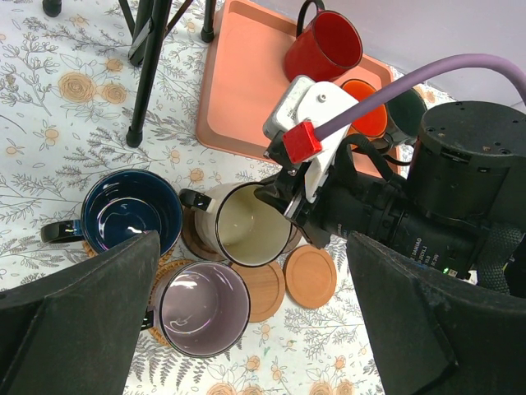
(1) Would the dark brown coaster at pixel x=191, y=238 be too far away for the gripper fingertips to reach if they can move at most 20 cm in a straight line?
Solution: Yes.
(2) Hey, is the navy cup at pixel x=132, y=202 more than 50 cm away from the gripper's fingertips if you measure in a straight line?
Solution: No.
(3) So in this frame, is the lilac cup at pixel x=201, y=299 off to the left or the right of the gripper?
Solution: Left.
(4) To drag the dark brown coaster at pixel x=191, y=238 across to the lilac cup at pixel x=201, y=299, does it go up or down in the image?
Solution: Down.
